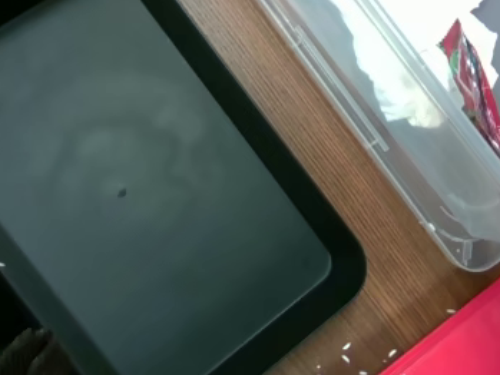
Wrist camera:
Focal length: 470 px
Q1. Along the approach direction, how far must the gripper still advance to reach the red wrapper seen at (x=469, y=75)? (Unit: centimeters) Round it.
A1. Approximately 21 cm.

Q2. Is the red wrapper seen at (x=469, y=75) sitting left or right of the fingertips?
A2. Right.

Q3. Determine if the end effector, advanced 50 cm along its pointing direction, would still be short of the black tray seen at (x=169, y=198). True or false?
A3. False.

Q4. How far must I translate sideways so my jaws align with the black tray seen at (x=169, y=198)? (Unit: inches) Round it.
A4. 3 in to the left.

